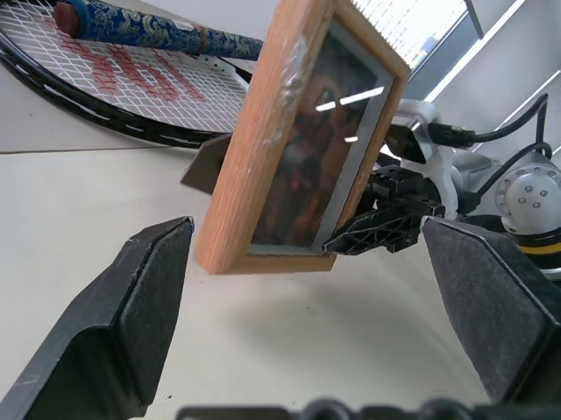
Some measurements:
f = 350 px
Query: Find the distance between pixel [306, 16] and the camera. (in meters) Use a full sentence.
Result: Along the camera's viewing axis, pixel [306, 16] is 0.145 m out.
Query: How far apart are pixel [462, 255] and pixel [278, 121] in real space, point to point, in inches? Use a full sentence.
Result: The straight-line distance between pixel [462, 255] and pixel [278, 121] is 3.9 in.
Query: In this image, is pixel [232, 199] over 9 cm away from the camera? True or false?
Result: True.
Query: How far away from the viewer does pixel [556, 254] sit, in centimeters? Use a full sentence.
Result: Pixel [556, 254] lies at roughly 28.9 cm from the camera.
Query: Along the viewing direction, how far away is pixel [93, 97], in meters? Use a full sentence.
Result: Measured from the camera, pixel [93, 97] is 0.257 m away.
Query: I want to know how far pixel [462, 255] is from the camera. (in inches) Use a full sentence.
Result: In this image, the depth of pixel [462, 255] is roughly 3.3 in.
